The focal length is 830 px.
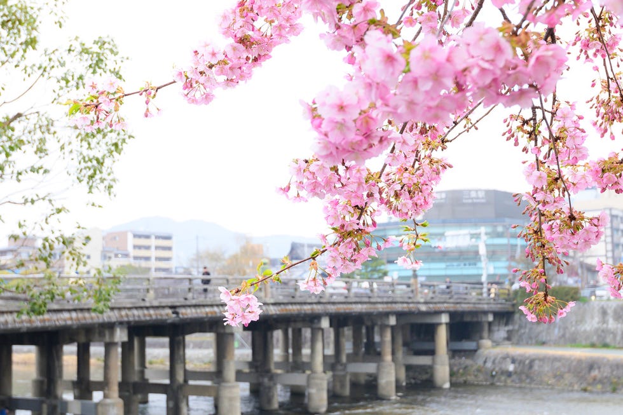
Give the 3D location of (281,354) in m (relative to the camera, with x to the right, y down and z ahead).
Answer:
(-1.13, 5.52, 30.97)

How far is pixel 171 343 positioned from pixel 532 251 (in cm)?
1824

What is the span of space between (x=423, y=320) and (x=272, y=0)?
26999 mm

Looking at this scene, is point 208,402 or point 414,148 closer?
point 414,148

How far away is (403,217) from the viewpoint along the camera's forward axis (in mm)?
4402

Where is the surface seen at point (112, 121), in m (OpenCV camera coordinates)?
(-1.03, -0.45, 4.30)

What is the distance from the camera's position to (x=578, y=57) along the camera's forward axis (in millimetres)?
5168

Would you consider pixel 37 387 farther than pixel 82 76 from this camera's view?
Yes

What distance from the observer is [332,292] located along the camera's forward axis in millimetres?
25578

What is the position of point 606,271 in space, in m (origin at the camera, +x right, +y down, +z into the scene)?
(1.74, 0.37, 4.88)

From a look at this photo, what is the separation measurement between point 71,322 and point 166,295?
13.1ft

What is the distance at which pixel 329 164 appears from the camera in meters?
3.42

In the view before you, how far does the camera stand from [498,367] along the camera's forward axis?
30844 mm

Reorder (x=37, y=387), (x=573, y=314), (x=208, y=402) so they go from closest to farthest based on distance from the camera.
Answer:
(x=37, y=387) < (x=208, y=402) < (x=573, y=314)

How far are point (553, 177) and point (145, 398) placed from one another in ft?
72.0

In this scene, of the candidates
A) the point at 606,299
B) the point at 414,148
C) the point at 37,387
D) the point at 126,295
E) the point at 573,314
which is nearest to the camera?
the point at 414,148

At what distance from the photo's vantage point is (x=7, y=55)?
1056 cm

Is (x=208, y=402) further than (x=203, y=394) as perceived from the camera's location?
Yes

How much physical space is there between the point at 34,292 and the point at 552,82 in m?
10.3

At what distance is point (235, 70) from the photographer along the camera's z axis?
14.2 feet

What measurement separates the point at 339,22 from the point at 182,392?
62.9ft

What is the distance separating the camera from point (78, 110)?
4152 millimetres

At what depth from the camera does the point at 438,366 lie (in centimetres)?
2902
